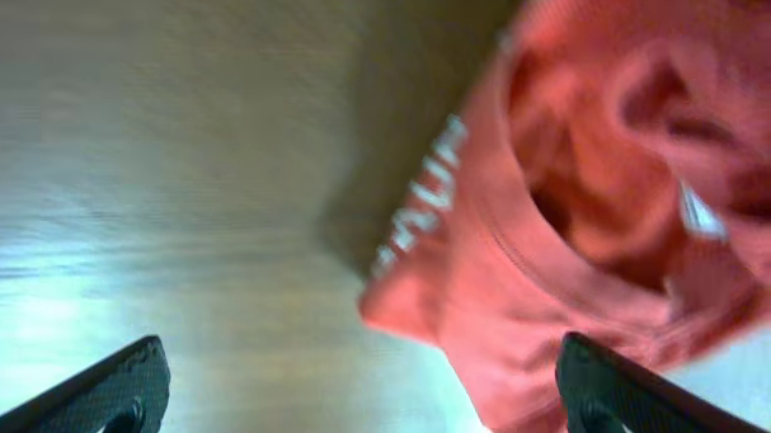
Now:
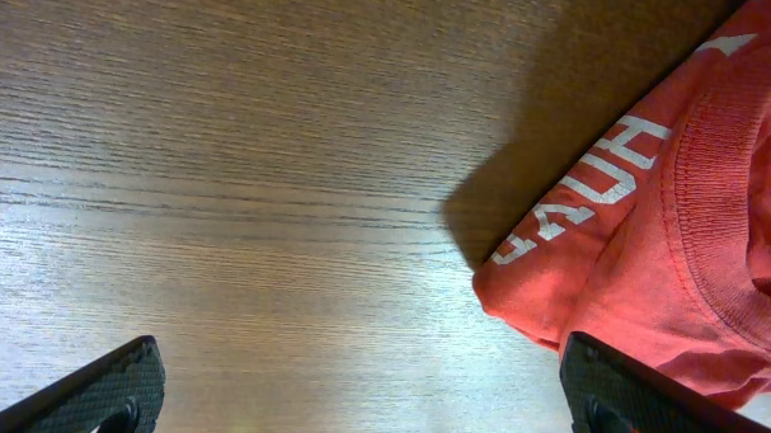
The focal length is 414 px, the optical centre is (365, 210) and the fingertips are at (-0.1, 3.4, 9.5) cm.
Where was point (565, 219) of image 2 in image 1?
[415, 226]
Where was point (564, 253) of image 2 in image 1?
[417, 259]
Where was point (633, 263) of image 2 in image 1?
[462, 260]
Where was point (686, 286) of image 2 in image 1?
[516, 274]
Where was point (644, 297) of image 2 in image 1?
[482, 290]
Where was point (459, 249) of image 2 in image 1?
[347, 268]
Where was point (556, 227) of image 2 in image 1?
[408, 236]
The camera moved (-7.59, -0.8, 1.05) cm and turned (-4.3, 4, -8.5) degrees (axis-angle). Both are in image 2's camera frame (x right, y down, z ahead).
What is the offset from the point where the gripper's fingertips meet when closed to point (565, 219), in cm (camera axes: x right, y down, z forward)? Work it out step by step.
Same point in image 1: (415, 226)
Lens distortion: small
Without the rotation = (415, 226) rotated by (4.3, -4, 8.5) degrees = (385, 200)
Shift in x = 385 − 565 = -180 px
Pixels from centre = 385 − 365 = 20 px
Depth = (focal length × move right − pixels from centre × move ahead) / shift = (414 × (-7.59) − 20 × 1.05) / (-180) = (-3142.26 − 21) / (-180) = -3163.26 / (-180) = 17.6 cm
Right of the camera = (x − centre x) × depth / focal length = (565 − 365) × 17.6 / 414 = 8.5 cm
Down from the camera = (y − centre y) × depth / focal length = (219 − 210) × 17.6 / 414 = 0.4 cm
From the fingertips = (right, down, depth) − fingertips = (8.5, 0.4, 17.6) − (-0.1, 3.4, 9.5) = (8.6, -3.0, 8.1) cm
Is that point where the fingertips would close? no
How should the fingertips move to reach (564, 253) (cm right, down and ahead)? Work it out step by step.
Same point in image 1: (417, 259)
Lens distortion: small
Without the rotation = (417, 259) rotated by (4.3, -4, 8.5) degrees = (382, 233)
Shift in x = 382 − 564 = -182 px
Pixels from centre = 382 − 365 = 17 px
Depth = (focal length × move right − pixels from centre × move ahead) / shift = (414 × (-7.59) − 17 × 1.05) / (-182) = (-3142.26 − 17.85) / (-182) = -3160.11 / (-182) = 17.4 cm
Right of the camera = (x − centre x) × depth / focal length = (564 − 365) × 17.4 / 414 = 8.4 cm
Down from the camera = (y − centre y) × depth / focal length = (253 − 210) × 17.4 / 414 = 1.8 cm
From the fingertips = (right, down, depth) − fingertips = (8.4, 1.8, 17.4) − (-0.1, 3.4, 9.5) = (8.5, -1.6, 7.9) cm
Is that point where the fingertips would close? no
